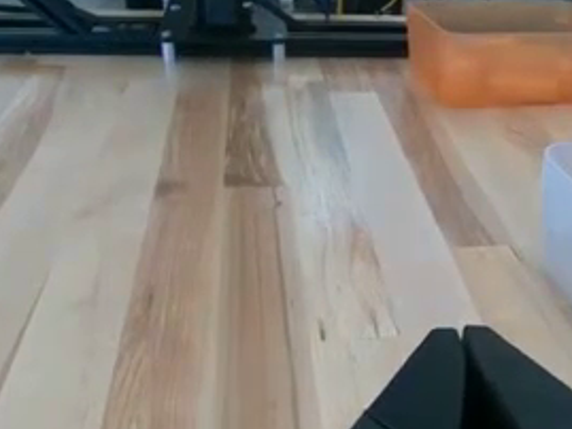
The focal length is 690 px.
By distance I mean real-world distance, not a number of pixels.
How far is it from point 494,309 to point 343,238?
0.338 feet

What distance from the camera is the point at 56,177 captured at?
479 mm

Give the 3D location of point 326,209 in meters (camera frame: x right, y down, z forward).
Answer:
(0.027, -0.003, 0.441)

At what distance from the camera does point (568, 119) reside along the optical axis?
58.0 centimetres

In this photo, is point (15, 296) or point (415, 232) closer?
point (15, 296)

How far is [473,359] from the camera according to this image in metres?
0.086

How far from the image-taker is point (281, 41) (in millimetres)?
718

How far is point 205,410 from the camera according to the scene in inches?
11.53

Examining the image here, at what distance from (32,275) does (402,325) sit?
0.646ft

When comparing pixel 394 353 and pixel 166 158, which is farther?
pixel 166 158

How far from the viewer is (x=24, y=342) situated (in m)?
0.334

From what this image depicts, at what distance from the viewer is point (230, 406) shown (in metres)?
0.295

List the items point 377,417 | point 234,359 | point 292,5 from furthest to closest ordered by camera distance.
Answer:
point 292,5, point 234,359, point 377,417

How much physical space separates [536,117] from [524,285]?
0.266m

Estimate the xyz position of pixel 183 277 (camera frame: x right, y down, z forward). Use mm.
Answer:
(-53, 34, 378)

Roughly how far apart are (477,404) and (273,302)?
280 mm

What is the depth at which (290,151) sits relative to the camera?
51.7 cm

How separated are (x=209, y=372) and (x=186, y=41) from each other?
0.461 meters

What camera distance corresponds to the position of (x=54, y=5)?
715mm

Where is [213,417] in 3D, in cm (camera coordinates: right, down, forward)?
(-2.9, 8.5, 28.9)

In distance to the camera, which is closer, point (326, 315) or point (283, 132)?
point (326, 315)

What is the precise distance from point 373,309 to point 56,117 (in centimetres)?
33.6

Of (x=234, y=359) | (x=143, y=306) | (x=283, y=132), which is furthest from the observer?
(x=283, y=132)
